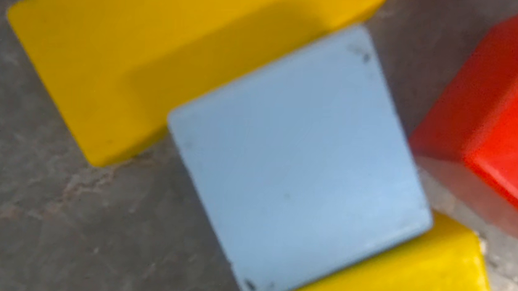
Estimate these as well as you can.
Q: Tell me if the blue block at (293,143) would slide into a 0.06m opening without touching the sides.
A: Yes
